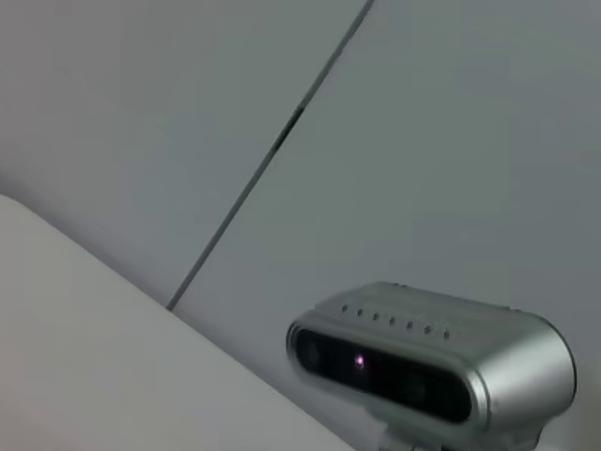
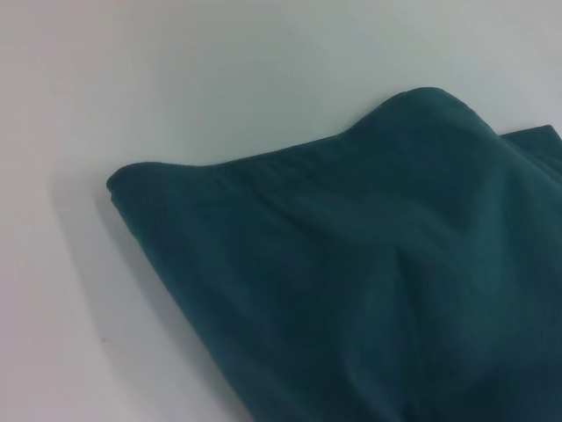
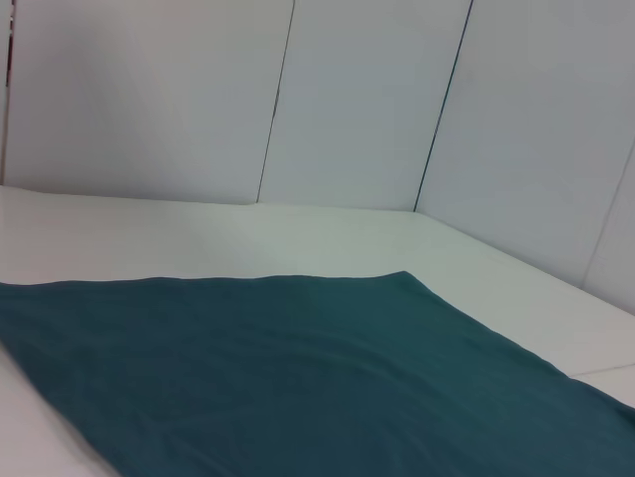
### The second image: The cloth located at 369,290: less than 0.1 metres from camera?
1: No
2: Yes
1

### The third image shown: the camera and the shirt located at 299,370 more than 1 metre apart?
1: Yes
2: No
2

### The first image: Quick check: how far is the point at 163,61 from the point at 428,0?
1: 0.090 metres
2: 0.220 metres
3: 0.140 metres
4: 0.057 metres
2

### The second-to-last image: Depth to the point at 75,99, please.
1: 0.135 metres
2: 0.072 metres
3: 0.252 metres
3

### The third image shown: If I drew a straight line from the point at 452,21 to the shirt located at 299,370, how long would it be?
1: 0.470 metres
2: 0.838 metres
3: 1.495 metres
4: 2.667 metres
2

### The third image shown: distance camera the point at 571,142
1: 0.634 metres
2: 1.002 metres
2

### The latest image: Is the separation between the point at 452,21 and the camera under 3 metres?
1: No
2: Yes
2

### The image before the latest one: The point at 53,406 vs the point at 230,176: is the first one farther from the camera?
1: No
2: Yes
1

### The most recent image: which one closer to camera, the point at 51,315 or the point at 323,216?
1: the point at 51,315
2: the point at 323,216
1

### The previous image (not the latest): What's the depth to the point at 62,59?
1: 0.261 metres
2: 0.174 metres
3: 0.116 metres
1

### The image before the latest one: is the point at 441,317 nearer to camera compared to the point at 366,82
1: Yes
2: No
1

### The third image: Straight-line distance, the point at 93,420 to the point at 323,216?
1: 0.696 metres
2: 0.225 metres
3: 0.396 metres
1

